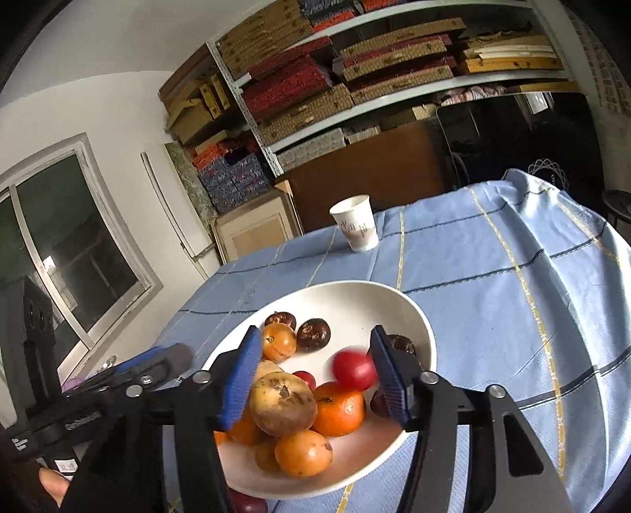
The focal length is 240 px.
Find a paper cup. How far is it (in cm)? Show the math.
Pixel: (355, 228)
Opposite edges: (339, 228), (374, 220)
Size in pixels = √((374 - 339)² + (228 - 220)²) = 36 px
Physical size ≈ 6.2 cm
Depth = focal length × physical size / size in pixels = 240 × 6.2 / 36 = 41.3 cm
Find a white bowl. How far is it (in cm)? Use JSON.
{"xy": [426, 336], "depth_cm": 17.9}
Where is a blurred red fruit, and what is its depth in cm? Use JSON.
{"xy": [353, 370], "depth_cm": 14.8}
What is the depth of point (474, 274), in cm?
25.0
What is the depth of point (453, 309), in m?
0.227
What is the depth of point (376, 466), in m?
0.106
